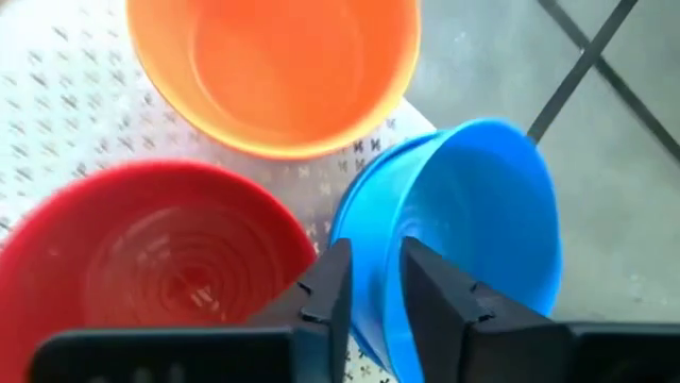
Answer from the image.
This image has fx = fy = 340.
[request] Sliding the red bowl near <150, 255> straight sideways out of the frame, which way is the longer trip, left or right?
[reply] right
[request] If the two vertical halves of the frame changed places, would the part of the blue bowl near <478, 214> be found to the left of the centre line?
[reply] yes
